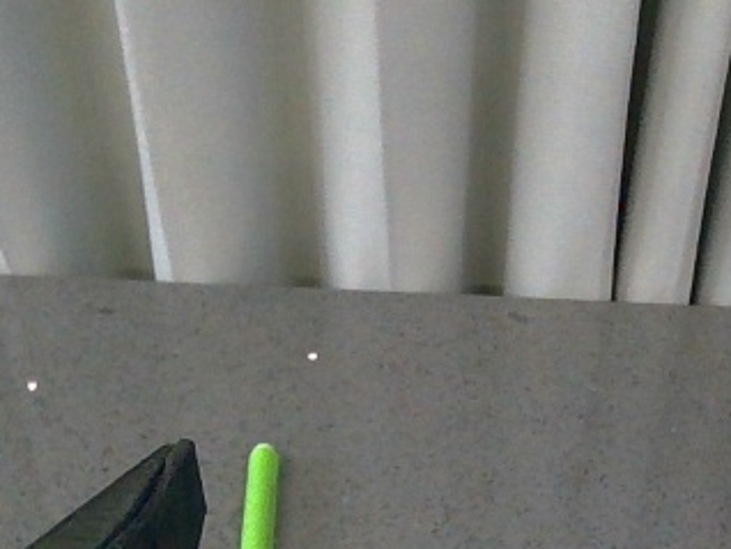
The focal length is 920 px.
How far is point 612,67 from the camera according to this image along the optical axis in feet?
1.83

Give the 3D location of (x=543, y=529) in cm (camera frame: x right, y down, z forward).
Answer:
(9.2, 13.1, 46.3)

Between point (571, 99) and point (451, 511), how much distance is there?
26.8 centimetres

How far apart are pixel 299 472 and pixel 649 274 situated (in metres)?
0.29

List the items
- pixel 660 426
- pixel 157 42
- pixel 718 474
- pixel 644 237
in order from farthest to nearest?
pixel 644 237
pixel 157 42
pixel 660 426
pixel 718 474

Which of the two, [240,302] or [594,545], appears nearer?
[594,545]

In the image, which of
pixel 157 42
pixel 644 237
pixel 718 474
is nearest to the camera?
pixel 718 474

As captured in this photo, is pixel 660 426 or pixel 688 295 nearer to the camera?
pixel 660 426

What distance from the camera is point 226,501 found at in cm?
48.8

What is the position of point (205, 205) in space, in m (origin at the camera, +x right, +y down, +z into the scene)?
(-0.108, -0.047, 0.652)

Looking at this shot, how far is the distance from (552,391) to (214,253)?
0.26 m

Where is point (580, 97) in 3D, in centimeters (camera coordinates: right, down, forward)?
(13.6, -11.2, 57.0)

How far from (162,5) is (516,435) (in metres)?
0.33

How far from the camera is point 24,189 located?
2.184 feet

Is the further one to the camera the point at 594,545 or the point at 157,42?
the point at 157,42

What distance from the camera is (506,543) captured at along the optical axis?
0.46m

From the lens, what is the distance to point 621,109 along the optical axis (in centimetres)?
57.9

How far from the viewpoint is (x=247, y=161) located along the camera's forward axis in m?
0.65

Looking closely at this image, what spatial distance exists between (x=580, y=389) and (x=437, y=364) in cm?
9.2

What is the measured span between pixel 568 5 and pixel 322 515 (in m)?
0.33

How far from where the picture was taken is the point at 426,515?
0.47 metres

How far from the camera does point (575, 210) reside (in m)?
0.62

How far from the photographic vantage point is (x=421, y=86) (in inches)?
22.99
